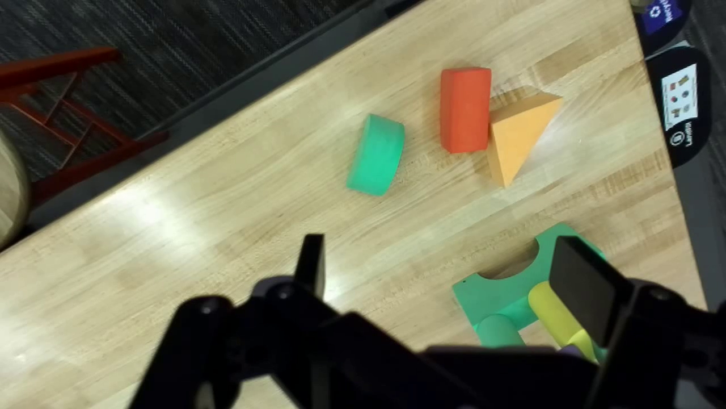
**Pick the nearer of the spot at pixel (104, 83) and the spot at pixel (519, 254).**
the spot at pixel (519, 254)

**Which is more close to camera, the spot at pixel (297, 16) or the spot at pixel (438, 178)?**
the spot at pixel (438, 178)

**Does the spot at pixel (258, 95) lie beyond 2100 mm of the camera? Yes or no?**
no

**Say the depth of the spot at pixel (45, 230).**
426 mm

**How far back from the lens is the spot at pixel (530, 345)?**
557 mm

